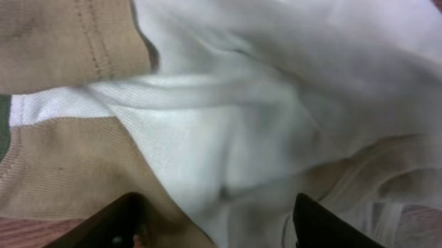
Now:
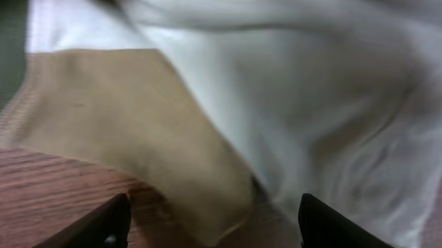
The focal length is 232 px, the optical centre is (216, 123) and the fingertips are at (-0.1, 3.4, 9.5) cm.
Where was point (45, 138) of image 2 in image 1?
[26, 204]
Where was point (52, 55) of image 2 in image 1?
[34, 126]
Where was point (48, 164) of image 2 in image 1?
[31, 230]
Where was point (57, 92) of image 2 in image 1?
[38, 159]
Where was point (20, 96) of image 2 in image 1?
[3, 166]
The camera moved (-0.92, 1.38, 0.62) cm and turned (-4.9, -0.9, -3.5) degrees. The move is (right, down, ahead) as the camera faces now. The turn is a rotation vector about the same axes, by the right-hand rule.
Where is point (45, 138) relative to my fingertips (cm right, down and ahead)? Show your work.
Same point in image 1: (26, 204)
Lens distortion: small
Without the rotation = (26, 204) rotated by (4.9, 0.9, 3.5) degrees = (33, 170)
Disparity in y = 170 - 138 = 32 px
Pixels from centre = 170 - 123 = 47 px
Depth = (focal length × move down - pixels from centre × move ahead) / disparity = (232 × 1.38 - 47 × 0.62) / 32 = (320.16 - 29.14) / 32 = 291.02 / 32 = 9.1 cm
Right of the camera = (x - centre x) × depth / focal length = (45 - 216) × 9.1 / 232 = -6.7 cm
Down from the camera = (y - centre y) × depth / focal length = (138 - 123) × 9.1 / 232 = 0.6 cm
From the fingertips = (right, down, depth) - fingertips = (-6.7, 0.6, 9.1) - (-0.1, 3.4, 9.5) = (-6.6, -2.8, -0.4) cm
If I closed now, would that point be between the fingertips? no
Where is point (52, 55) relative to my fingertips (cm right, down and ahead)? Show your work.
Same point in image 1: (34, 126)
Lens distortion: small
Without the rotation = (34, 126) rotated by (4.9, 0.9, 3.5) degrees = (40, 95)
Disparity in y = 95 - 55 = 40 px
Pixels from centre = 95 - 123 = -28 px
Depth = (focal length × move down - pixels from centre × move ahead) / disparity = (232 × 1.38 - (-28) × 0.62) / 40 = (320.16 - (-17.36)) / 40 = 337.52 / 40 = 8.4 cm
Right of the camera = (x - centre x) × depth / focal length = (52 - 216) × 8.4 / 232 = -5.9 cm
Down from the camera = (y - centre y) × depth / focal length = (55 - 123) × 8.4 / 232 = -2.5 cm
From the fingertips = (right, down, depth) - fingertips = (-5.9, -2.5, 8.4) - (-0.1, 3.4, 9.5) = (-5.8, -5.9, -1.1) cm
If I closed now, would that point be between the fingertips? no
